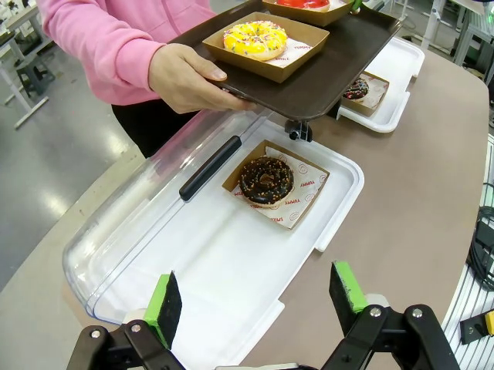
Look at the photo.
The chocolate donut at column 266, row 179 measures 10 centimetres across.
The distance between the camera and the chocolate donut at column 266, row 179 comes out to 48 centimetres.
